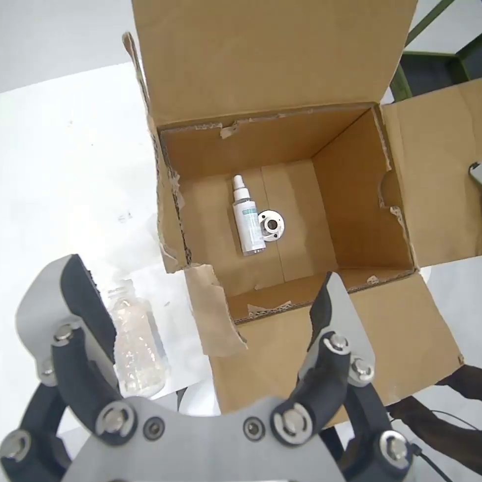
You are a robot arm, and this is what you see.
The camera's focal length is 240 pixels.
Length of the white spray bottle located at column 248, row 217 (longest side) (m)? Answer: 0.141
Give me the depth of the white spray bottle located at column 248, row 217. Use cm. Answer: 39.0
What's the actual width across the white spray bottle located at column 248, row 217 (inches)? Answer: 1.6
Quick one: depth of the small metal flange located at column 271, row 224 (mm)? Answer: 420
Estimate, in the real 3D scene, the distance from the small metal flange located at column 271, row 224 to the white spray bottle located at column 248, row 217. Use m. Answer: 0.056
